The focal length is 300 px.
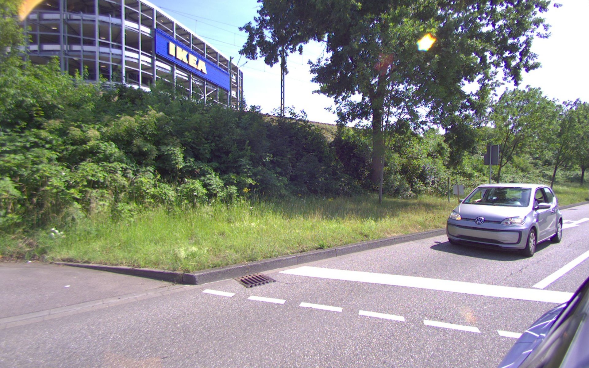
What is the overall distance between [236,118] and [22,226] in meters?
8.32

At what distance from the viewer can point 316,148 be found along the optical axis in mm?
17912

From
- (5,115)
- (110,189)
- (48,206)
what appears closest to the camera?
(48,206)

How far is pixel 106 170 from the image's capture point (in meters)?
7.57

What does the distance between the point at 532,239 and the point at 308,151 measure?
13.4m

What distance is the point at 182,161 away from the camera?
980cm

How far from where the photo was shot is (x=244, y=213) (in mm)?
9058

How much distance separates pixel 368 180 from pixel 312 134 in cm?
451

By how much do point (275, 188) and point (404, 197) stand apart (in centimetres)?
1069

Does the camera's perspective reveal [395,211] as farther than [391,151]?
No

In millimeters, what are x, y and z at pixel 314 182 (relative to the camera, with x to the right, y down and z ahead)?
(1086, 58, 13532)

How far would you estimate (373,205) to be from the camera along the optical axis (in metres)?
12.3

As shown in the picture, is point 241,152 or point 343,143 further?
point 343,143

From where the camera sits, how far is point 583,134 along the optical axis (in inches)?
1104

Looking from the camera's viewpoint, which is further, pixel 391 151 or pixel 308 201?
pixel 391 151

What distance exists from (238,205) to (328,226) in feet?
8.73

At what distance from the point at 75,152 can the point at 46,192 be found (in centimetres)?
206

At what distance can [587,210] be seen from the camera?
1512 centimetres

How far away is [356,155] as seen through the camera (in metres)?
22.8

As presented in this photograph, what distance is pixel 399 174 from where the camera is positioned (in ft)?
65.3

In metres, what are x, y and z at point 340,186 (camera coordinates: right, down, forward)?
(2.75, 0.31, 16.77)

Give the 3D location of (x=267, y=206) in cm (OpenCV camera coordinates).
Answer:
(-77, 84, 1011)

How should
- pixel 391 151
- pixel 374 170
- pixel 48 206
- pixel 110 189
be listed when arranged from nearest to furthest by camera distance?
pixel 48 206
pixel 110 189
pixel 374 170
pixel 391 151
